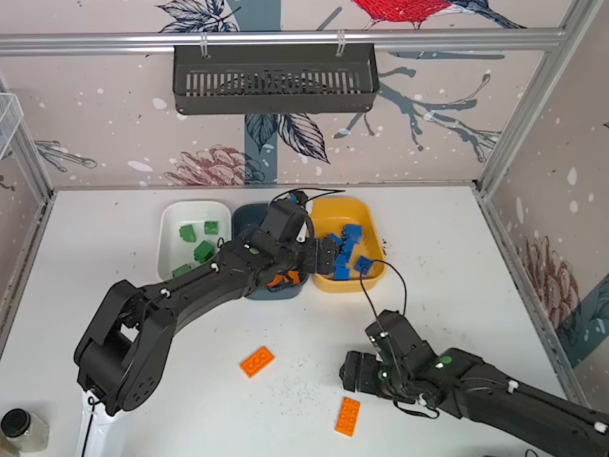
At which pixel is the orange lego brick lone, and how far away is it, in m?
(349, 410), 0.856 m
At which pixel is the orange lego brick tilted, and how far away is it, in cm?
(261, 358), 92.0 cm
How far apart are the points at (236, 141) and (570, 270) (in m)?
0.788
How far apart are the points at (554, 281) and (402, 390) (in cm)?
54.5
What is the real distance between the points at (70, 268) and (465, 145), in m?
1.026
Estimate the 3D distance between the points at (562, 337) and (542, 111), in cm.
50.0
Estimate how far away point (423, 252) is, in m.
1.093
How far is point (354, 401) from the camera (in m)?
0.866
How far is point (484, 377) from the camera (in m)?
0.585
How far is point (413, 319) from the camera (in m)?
0.982
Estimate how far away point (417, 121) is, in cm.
113.6
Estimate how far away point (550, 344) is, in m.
1.000
